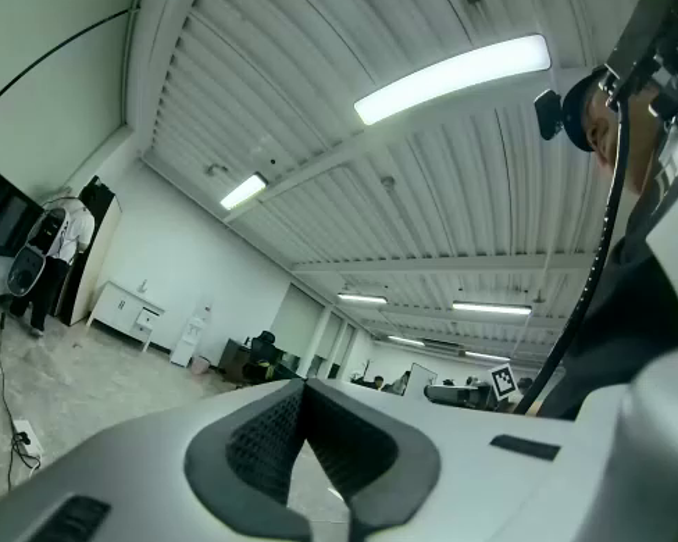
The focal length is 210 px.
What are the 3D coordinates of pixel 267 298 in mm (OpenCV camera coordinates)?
(-1662, 637, 4704)

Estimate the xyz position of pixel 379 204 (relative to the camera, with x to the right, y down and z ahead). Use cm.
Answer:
(50.6, -79.6, 252.4)

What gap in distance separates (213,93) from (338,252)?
3.018 metres

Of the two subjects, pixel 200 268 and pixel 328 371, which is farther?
pixel 328 371

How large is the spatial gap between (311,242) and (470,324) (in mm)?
3912

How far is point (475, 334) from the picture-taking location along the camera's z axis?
15.601 ft

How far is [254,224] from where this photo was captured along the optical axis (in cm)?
392.9

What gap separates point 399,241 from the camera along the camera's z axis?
2988mm

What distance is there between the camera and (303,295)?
5685 millimetres

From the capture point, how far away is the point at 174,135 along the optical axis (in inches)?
86.19

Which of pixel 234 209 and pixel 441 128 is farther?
pixel 234 209

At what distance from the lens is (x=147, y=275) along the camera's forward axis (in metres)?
2.767

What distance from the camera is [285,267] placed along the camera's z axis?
4875 mm

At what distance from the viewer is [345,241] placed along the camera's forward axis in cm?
346.6

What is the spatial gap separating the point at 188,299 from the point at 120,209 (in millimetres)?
2007

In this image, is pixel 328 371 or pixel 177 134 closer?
pixel 177 134

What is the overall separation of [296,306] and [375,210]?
3.722 metres

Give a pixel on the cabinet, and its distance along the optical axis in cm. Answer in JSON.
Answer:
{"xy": [131, 309], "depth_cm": 223.2}
